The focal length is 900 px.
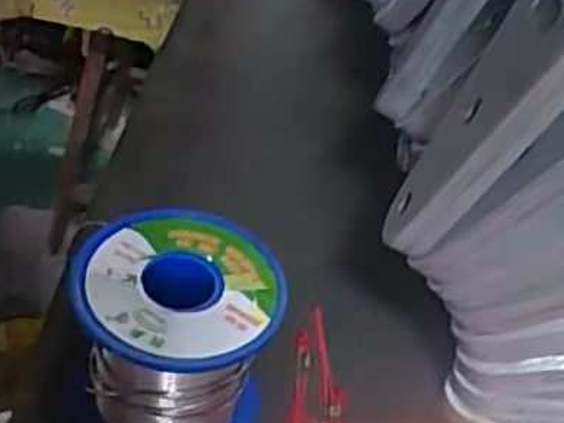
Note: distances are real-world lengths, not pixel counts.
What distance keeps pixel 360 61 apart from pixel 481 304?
8.99 inches

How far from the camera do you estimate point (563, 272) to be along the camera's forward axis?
27.2 centimetres

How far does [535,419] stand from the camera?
313mm

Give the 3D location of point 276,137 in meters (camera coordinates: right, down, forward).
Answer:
(-0.003, -0.038, 0.464)

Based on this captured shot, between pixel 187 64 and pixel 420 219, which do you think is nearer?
pixel 420 219

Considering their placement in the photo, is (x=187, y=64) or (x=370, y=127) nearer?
(x=370, y=127)

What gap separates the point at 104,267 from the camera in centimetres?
27.8

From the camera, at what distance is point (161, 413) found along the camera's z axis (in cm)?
27.9

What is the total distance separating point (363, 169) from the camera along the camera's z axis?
1.410 ft

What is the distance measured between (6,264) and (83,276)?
50.33 inches

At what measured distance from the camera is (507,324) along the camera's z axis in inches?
11.51

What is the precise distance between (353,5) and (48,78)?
1547 millimetres

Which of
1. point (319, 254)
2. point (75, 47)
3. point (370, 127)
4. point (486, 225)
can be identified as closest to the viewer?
point (486, 225)

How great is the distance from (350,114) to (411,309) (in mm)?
120

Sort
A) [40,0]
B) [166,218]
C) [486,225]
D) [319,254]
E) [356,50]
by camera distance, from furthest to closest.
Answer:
1. [40,0]
2. [356,50]
3. [319,254]
4. [166,218]
5. [486,225]

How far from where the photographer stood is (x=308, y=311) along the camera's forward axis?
358 millimetres

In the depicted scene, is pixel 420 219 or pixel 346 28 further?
pixel 346 28

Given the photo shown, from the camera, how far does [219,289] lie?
277 mm

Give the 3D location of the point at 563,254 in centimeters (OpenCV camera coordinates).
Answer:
(8.2, 1.3, 26.6)

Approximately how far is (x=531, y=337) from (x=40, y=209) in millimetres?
1309

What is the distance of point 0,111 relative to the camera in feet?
5.845

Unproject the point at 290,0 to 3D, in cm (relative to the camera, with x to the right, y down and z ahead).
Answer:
(0.5, -13.2, 56.8)

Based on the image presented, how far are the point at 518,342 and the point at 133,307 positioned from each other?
0.414 feet
